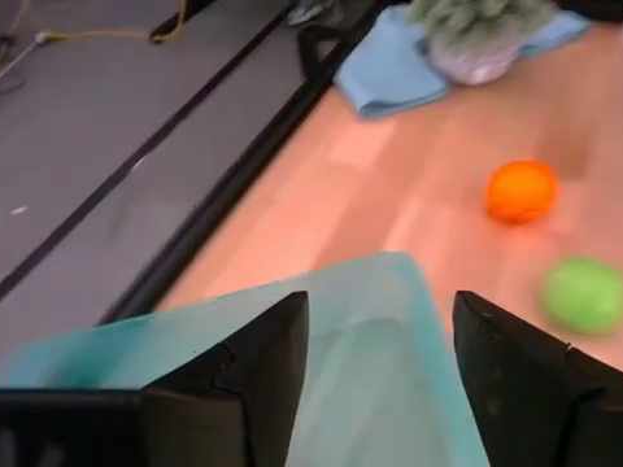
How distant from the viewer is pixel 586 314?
24.9 centimetres

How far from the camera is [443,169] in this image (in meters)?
0.39

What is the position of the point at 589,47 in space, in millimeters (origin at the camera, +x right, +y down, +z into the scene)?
(332, -222, 472)

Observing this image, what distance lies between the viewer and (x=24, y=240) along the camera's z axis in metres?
1.65

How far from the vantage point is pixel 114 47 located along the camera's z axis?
258.7cm

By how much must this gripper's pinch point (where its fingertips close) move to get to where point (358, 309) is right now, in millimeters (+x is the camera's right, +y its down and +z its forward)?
(16, 35, 195)

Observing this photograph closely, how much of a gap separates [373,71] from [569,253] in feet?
0.97

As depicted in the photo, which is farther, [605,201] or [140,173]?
[140,173]

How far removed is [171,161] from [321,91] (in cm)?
146.5

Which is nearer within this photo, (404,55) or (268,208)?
(268,208)

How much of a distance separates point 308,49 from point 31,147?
198.4 centimetres

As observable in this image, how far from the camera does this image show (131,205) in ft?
5.53

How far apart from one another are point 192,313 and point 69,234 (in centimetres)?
159.9

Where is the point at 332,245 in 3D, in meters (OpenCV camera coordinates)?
(0.019, 0.010, 0.352)

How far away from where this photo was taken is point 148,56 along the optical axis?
2.45 m

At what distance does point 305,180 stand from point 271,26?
2.38 m

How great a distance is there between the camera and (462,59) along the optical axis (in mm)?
426

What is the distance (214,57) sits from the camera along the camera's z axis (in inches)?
91.90

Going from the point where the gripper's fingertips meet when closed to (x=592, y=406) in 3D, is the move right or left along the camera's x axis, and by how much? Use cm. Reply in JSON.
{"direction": "right", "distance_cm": 1.8}

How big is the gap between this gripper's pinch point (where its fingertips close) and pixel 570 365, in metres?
0.05

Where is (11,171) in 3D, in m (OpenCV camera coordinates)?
(-1.319, -0.272, 1.950)

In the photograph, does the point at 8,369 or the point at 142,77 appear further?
the point at 142,77

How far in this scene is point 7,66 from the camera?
2.63m

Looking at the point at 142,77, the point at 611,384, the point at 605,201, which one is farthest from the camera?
the point at 142,77

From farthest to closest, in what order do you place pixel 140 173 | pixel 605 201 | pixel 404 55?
pixel 140 173 → pixel 404 55 → pixel 605 201

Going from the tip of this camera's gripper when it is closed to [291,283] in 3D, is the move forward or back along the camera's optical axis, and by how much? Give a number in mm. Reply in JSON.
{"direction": "forward", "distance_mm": 155}
